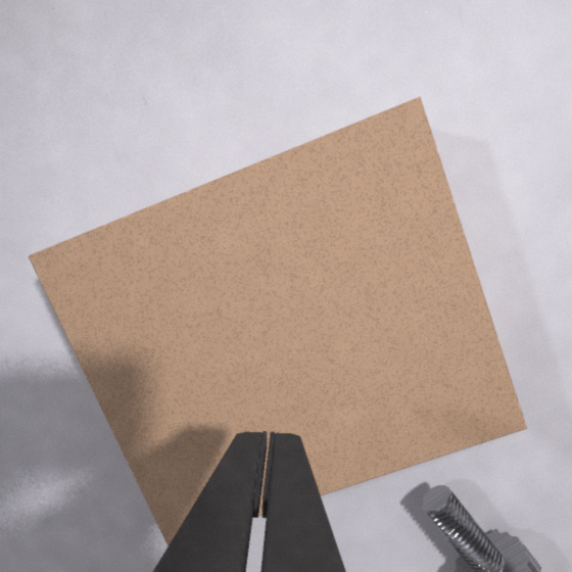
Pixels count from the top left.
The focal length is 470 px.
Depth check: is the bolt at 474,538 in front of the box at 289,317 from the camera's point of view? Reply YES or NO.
NO.
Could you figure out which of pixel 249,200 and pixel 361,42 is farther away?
pixel 361,42
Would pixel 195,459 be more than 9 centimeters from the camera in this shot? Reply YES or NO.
YES.
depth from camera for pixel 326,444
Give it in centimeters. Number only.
18.4
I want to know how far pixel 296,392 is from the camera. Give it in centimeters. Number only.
18.0
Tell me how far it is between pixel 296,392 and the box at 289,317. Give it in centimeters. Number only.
3.0
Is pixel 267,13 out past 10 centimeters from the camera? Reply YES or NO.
YES.
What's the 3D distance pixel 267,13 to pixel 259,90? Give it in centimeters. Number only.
3.1
